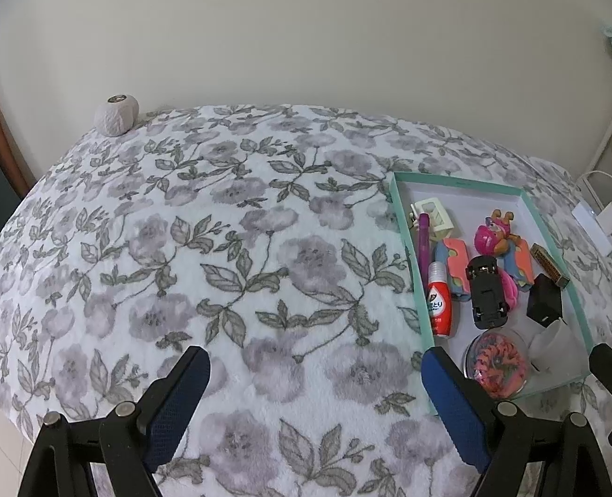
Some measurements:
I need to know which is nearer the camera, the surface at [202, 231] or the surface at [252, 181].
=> The surface at [202, 231]
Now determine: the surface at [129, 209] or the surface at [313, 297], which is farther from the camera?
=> The surface at [129, 209]
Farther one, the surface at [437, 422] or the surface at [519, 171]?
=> The surface at [519, 171]
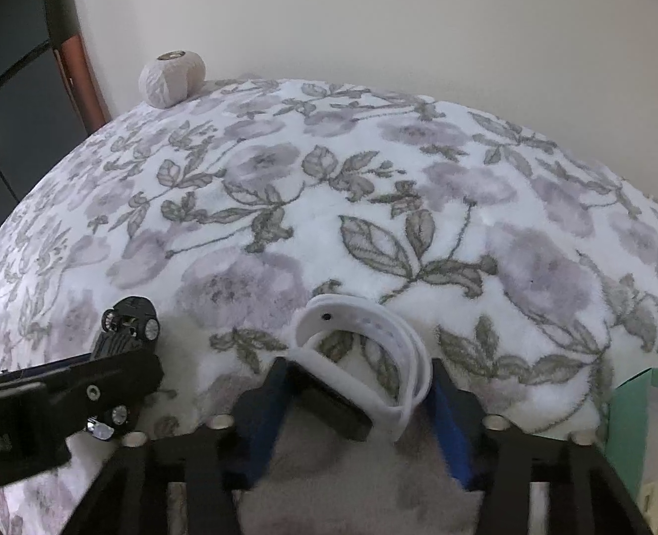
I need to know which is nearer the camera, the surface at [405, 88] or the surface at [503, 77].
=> The surface at [503, 77]
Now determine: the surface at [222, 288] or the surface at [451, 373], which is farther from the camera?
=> The surface at [222, 288]
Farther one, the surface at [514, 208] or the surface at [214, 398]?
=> The surface at [514, 208]
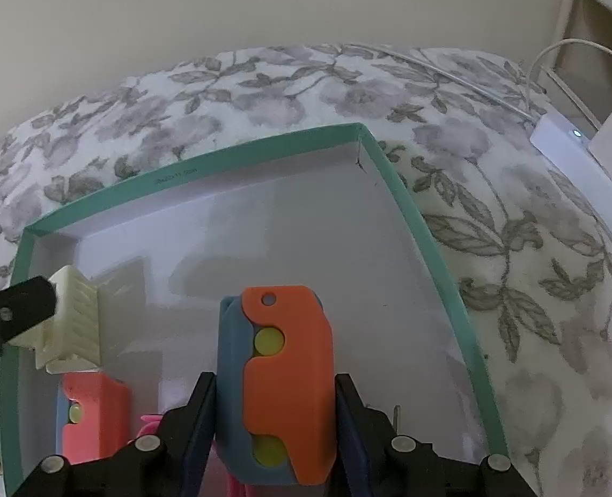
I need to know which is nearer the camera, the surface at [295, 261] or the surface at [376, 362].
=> The surface at [376, 362]
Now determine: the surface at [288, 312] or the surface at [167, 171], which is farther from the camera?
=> The surface at [167, 171]
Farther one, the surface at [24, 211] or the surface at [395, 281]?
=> The surface at [24, 211]
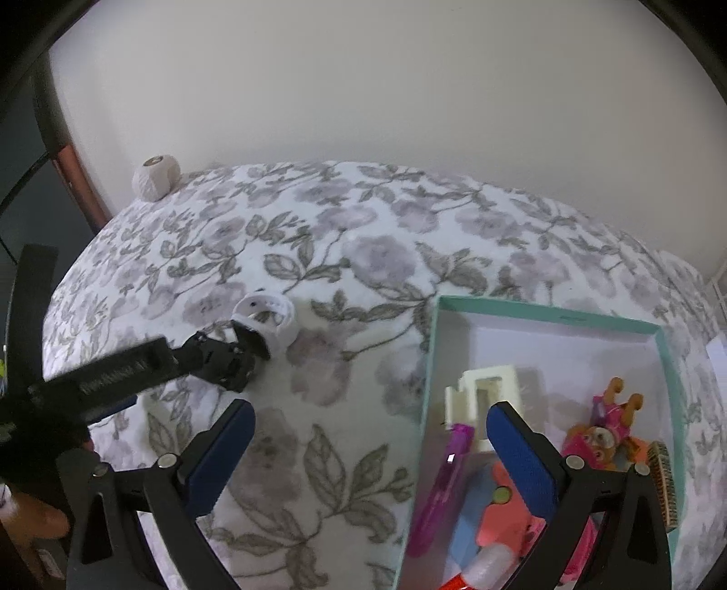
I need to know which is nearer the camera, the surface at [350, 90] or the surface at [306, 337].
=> The surface at [306, 337]
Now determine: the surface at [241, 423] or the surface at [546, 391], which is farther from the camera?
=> The surface at [546, 391]
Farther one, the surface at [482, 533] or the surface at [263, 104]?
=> The surface at [263, 104]
